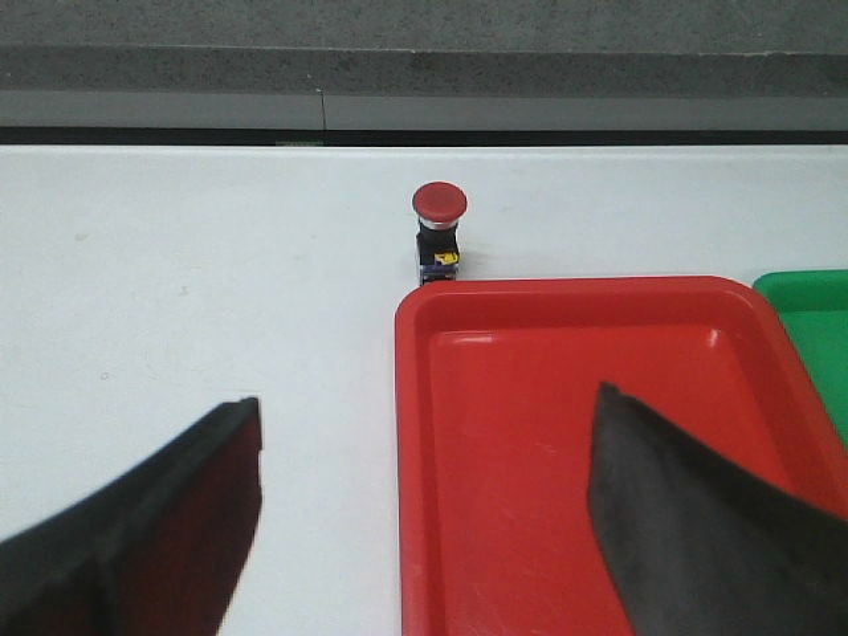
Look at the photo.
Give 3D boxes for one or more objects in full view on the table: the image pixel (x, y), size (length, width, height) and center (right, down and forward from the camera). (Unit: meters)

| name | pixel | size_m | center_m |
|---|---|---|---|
| small bottle with red cap | [439, 206] | [0.039, 0.035, 0.074] | [0.010, -0.056, 0.480] |

